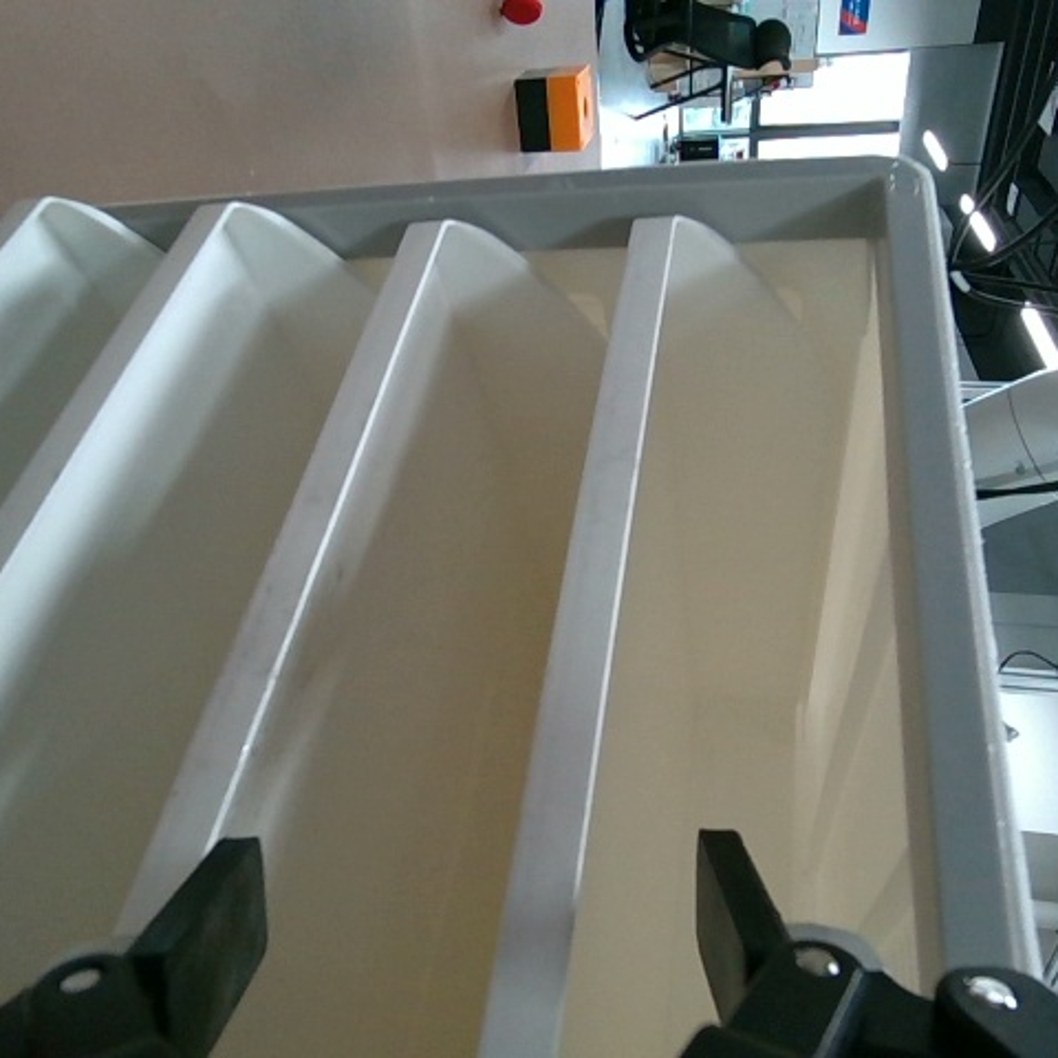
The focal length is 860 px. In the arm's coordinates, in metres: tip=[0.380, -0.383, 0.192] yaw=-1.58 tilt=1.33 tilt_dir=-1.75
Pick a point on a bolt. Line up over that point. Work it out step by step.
Bolt: pixel (995, 992)
Where the gripper would land: (288, 834)
Offset right in the image ≈ -0.045 m (measured in the arm's xy plane; from this camera angle, the point appears right of the landing spot)
Offset up in the image ≈ 0.025 m (measured in the arm's xy plane; from this camera angle, the point appears below the landing spot)
Image right, in the arm's axes = (cos(yaw), sin(yaw)) = (cos(-1.58), sin(-1.58)) = (-0.009, -1.000)
Image up, in the arm's axes = (-sin(yaw), cos(yaw)) = (1.000, -0.009)
Move = offset right × image right + offset up × image up = -0.045 × (-0.009, -1.000) + 0.025 × (1.000, -0.009) = (0.025, 0.045) m
Target = tip + move = (0.380, -0.383) + (0.025, 0.045) = (0.405, -0.338) m
Length of the move = √(0.025² + 0.045²) = 0.051 m
Lined up already (within 0.02 m)? 0.051 ≥ 0.02, so no
